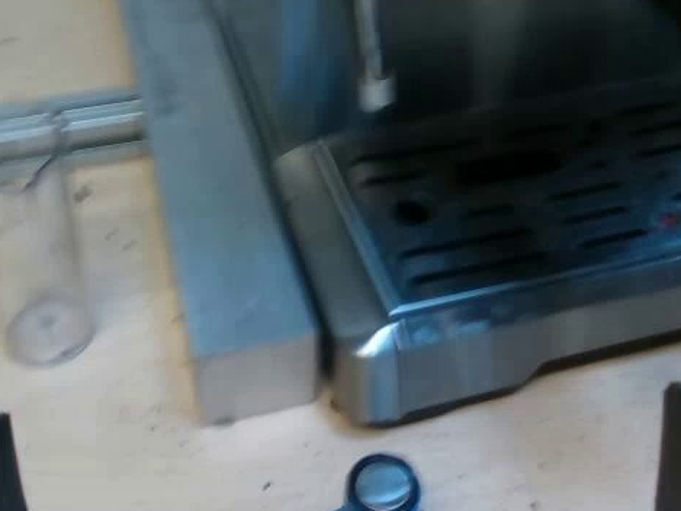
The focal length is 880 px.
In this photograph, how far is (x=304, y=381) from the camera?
1.218 feet

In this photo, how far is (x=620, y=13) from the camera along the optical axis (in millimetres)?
432

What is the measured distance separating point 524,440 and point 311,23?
0.20 metres

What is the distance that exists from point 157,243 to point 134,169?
5.9cm

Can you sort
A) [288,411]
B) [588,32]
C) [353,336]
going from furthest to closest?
[588,32] → [288,411] → [353,336]

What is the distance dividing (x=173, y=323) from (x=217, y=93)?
0.12 metres

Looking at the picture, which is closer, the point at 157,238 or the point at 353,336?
the point at 353,336

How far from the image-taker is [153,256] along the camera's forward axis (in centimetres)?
44.1

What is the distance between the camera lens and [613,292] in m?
0.37

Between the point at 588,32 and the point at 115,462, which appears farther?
the point at 588,32

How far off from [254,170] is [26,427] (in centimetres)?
15.2

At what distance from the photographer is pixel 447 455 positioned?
0.37 m

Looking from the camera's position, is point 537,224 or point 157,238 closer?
point 537,224

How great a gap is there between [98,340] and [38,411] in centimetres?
4.3

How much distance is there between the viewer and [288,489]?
35.7 centimetres

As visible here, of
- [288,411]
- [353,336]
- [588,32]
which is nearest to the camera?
[353,336]

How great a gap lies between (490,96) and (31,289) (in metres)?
0.24

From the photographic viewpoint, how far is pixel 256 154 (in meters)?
0.42

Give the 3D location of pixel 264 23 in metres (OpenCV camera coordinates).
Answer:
(-0.035, -0.106, 0.405)

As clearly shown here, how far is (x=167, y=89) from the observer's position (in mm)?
456

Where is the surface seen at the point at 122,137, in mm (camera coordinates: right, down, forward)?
(-121, -66, 486)

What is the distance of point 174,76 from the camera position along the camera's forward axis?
46.4 cm

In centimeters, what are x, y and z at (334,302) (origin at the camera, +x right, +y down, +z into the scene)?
(-0.2, 1.9, 35.8)
